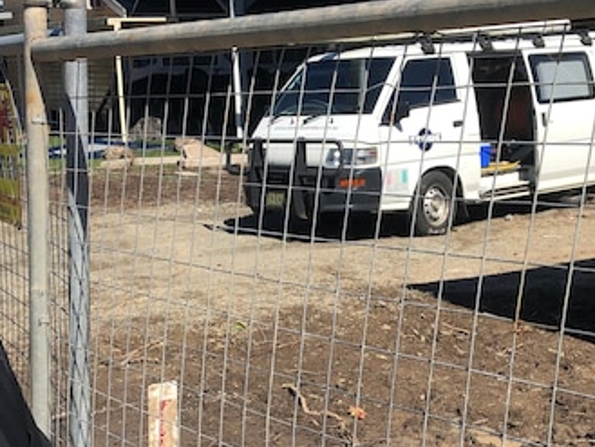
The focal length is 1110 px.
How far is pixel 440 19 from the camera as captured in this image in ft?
6.05

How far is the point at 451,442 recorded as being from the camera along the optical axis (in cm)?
567

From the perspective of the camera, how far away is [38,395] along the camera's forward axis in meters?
3.03

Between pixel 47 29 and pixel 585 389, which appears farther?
pixel 585 389

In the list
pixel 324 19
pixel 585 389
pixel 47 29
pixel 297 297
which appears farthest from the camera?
pixel 297 297

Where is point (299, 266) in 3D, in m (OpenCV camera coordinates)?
(0.02, 0.42, 10.58)

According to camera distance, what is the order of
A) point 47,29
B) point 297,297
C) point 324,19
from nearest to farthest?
point 324,19 → point 47,29 → point 297,297

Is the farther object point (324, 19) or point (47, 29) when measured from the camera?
point (47, 29)

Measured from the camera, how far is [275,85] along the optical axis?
2544 millimetres

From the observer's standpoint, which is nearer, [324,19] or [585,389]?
[324,19]

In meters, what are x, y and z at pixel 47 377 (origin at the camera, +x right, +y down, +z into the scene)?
(-0.68, 0.42, 3.02)

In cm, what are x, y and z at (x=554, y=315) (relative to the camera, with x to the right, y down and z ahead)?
(197, 71, 840)

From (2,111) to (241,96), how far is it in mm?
982

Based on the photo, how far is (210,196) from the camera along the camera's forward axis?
15488mm

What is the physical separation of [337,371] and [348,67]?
5602 mm

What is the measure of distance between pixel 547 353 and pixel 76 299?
505 cm

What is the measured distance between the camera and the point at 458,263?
33.8 ft

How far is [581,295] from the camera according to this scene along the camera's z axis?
9098 mm

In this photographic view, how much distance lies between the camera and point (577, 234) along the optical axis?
1.91 metres

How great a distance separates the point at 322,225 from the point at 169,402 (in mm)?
8551

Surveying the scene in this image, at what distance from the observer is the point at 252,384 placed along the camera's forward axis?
706cm

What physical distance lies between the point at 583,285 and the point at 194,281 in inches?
132

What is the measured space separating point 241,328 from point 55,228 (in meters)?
4.95
